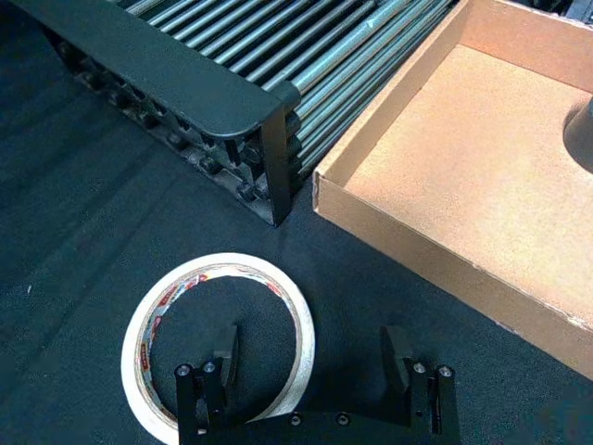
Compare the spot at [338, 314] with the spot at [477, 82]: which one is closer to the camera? the spot at [338, 314]
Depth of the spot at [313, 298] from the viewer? approximately 19.4 centimeters
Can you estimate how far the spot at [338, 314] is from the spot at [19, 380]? approximately 16.1 centimeters
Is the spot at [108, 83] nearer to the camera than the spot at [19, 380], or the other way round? the spot at [19, 380]
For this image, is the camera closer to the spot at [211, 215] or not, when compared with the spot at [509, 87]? yep
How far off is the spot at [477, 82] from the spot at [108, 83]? approximately 27.3 centimeters
